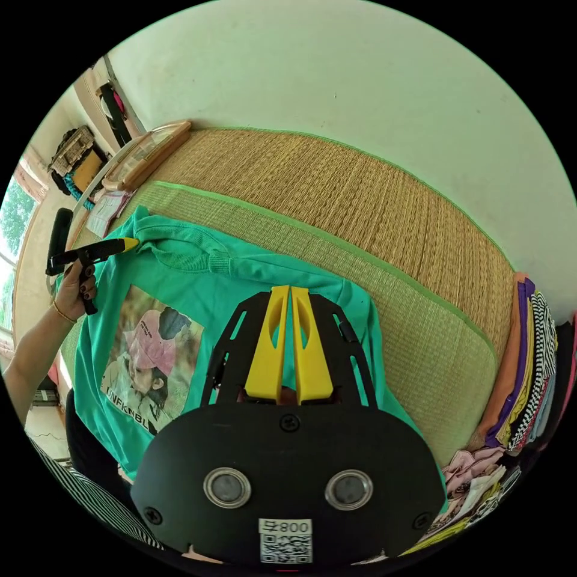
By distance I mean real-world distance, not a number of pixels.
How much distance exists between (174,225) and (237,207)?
0.114 metres

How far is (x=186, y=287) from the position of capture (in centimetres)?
21.7

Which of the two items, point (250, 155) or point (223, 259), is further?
point (250, 155)

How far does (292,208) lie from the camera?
240 millimetres

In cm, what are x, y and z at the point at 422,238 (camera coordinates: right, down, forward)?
(21.7, -8.8, 21.7)

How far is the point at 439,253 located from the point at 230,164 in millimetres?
428

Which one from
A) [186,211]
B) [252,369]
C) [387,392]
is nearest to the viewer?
[252,369]

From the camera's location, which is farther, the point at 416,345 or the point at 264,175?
the point at 264,175

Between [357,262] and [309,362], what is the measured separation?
18.0 cm

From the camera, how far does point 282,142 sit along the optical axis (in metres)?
0.283

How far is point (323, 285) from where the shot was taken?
20.1cm

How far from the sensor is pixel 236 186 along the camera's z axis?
0.260 meters

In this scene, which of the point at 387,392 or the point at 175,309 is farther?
the point at 175,309

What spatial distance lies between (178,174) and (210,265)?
0.302m

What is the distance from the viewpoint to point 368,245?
220 mm

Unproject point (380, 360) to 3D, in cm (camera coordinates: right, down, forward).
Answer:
(10.9, 8.1, 17.5)

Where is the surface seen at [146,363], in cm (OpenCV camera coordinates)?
(-22.7, 11.1, 19.4)

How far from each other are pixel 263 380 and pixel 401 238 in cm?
26.8

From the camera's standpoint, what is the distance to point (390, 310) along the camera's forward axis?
0.646 ft

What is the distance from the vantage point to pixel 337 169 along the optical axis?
0.254 meters

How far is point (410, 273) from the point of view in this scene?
0.207 meters

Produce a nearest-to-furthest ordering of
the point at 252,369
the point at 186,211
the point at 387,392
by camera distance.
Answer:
the point at 252,369, the point at 387,392, the point at 186,211

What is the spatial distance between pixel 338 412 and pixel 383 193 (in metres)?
0.323
